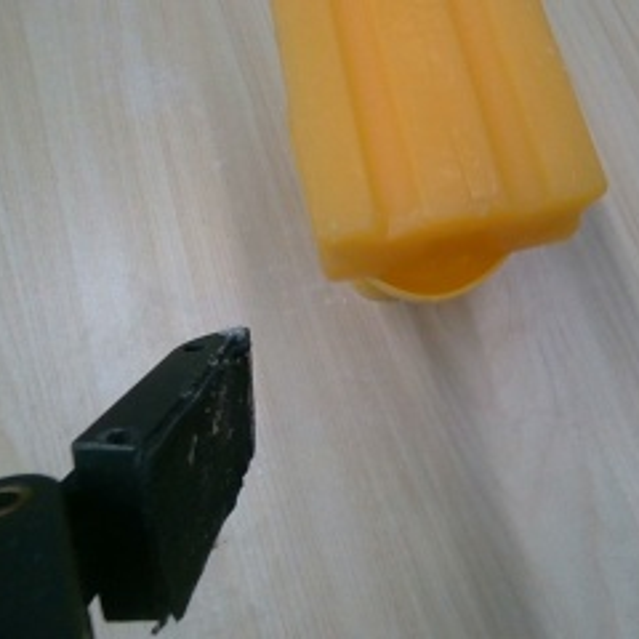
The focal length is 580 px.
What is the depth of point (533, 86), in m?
0.14
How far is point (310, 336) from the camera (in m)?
0.21
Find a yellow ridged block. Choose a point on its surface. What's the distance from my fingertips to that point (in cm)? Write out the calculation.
Where the fingertips would meet: at (452, 352), depth ~ 11.2 cm
Yellow ridged block: at (451, 171), depth ~ 13.6 cm
Ahead = object depth - fingertip depth = 13.6 - 11.2 = 2.4 cm
Right of the fingertips ~ 0.2 cm
Down from the fingertips ~ -4.1 cm
Distance = sqrt(ahead**2 + right**2 + down**2) = sqrt(2.4**2 + 0.2**2 + (-4.1)**2) = 4.8 cm
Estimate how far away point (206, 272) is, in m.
0.22
